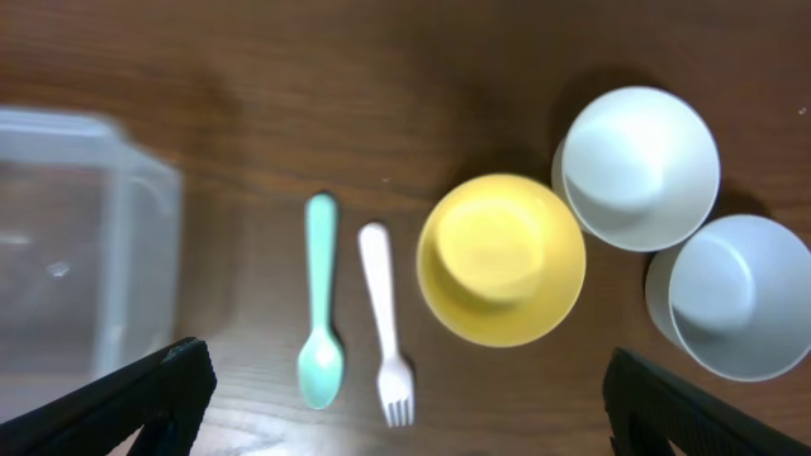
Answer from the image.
Question: How far away from the viewer does the yellow bowl sit, in centimetres? Just the number.
Answer: 33.1

Question: To pick up the yellow bowl, how wide is it across, in centimetres? Just the number.
Answer: 12.0

